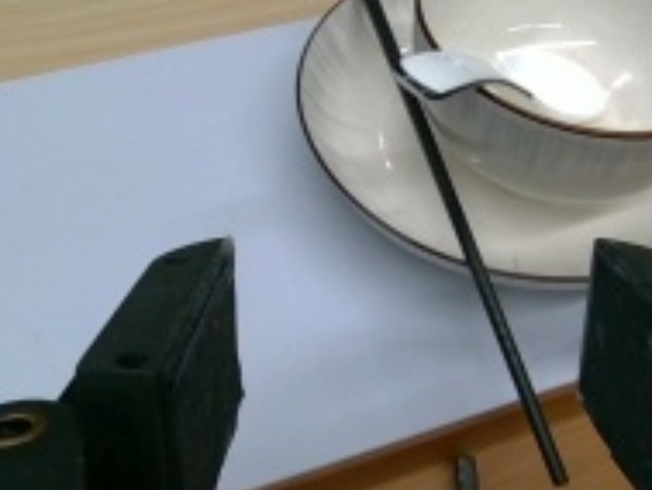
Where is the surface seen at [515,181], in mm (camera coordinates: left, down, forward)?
(-65, -21, 253)

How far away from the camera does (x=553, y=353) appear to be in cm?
25.4

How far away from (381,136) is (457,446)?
13.5cm

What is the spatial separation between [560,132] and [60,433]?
18.2 cm

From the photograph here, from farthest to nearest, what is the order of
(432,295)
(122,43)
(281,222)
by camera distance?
(122,43), (281,222), (432,295)

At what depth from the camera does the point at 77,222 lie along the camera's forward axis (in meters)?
0.287

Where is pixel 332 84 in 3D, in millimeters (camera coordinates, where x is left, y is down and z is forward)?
(-3, -64, 307)

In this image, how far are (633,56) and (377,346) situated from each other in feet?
0.493

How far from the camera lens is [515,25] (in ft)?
0.971

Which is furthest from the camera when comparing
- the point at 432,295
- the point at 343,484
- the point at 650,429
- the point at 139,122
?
the point at 139,122

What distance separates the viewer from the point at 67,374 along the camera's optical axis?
0.813 ft

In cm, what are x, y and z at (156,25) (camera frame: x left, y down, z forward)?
(8.0, -10.3, 36.8)

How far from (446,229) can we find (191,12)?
0.592 feet

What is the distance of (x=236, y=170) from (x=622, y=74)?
0.510 feet

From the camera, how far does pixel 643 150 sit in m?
0.221

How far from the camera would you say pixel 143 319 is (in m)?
0.086

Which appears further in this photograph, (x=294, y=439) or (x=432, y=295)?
(x=432, y=295)

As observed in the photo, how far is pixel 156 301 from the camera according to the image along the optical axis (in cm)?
9.0

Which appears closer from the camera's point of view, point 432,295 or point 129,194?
point 432,295

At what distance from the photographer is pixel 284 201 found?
294 millimetres

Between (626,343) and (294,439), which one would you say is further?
(294,439)

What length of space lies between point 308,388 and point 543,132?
4.30 inches

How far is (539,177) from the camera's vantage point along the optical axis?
242 mm
